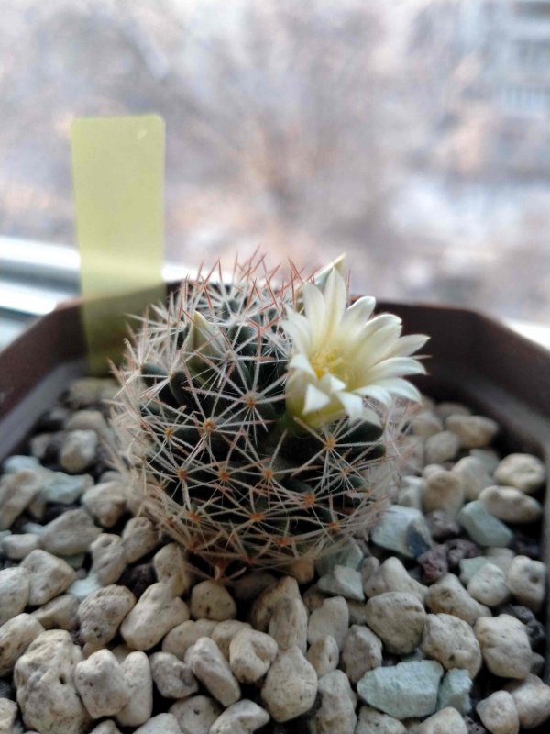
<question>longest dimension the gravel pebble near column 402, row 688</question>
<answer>1.0 cm</answer>
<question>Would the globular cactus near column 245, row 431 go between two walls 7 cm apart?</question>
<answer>yes</answer>
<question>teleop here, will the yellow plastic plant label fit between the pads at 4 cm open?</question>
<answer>yes</answer>
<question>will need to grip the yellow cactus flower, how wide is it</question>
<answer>2.0 cm</answer>
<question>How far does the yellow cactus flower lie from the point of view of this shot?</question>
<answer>13.7 cm</answer>
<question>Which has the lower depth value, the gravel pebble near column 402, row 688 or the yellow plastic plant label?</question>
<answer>the gravel pebble</answer>
